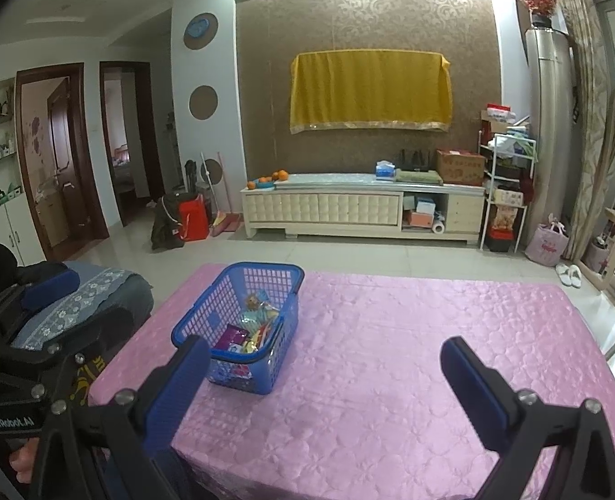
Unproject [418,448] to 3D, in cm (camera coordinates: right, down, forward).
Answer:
(16.0, 29.5, 31.0)

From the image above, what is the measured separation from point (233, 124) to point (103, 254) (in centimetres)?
174.2

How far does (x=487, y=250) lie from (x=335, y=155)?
1.335 meters

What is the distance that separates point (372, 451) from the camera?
0.320 metres

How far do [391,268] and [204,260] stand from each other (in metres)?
1.267

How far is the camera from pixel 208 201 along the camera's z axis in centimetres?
227.8

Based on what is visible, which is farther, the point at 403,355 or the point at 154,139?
the point at 154,139

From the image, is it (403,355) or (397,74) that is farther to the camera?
(397,74)

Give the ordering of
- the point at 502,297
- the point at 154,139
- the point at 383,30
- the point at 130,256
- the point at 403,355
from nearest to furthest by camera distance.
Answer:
the point at 403,355 < the point at 502,297 < the point at 383,30 < the point at 130,256 < the point at 154,139

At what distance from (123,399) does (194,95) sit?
101.53 inches

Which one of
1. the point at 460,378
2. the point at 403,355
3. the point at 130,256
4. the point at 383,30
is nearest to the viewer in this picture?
the point at 460,378

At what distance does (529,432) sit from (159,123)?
4.030m

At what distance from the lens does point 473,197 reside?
1584 mm

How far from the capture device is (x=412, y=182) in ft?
5.532

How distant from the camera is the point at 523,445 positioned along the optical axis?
1.63 inches

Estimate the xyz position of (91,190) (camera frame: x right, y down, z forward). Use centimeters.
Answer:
(-237.4, -66.3, 229.0)

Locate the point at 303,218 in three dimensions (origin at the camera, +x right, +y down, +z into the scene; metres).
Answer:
(-0.028, -0.224, 1.955)

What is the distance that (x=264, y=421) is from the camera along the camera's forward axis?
383mm

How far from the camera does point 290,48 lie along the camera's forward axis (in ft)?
5.617

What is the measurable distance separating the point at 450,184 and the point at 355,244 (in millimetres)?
778

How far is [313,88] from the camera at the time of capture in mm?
1758

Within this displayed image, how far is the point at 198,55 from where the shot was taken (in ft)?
6.009

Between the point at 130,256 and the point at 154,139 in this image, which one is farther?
the point at 154,139
